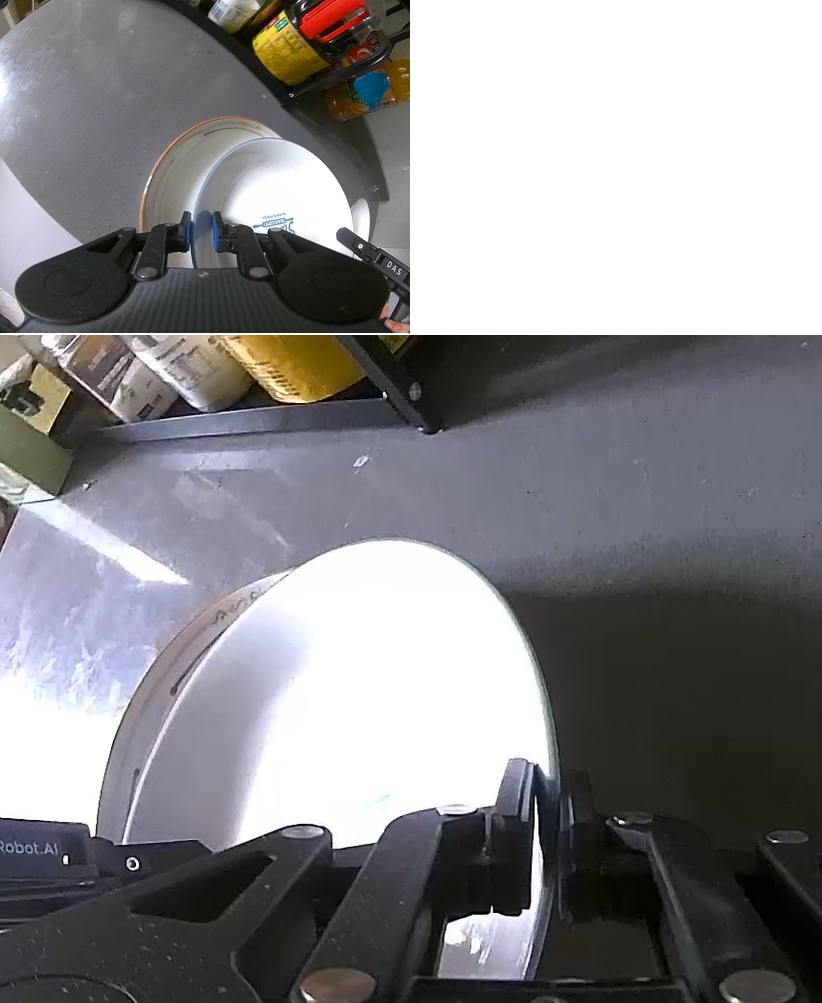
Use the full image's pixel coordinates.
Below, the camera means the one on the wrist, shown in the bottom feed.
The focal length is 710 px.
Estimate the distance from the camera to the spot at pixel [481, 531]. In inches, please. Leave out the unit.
10.6
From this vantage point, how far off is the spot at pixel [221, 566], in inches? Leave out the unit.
13.6
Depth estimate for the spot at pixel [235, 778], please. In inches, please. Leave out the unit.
9.1
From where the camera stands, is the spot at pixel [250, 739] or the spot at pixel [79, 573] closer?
spot at pixel [250, 739]
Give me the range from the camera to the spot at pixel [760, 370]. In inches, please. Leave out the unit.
9.0
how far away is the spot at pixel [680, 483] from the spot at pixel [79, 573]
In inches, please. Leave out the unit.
14.2
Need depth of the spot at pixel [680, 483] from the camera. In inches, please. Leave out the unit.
9.1
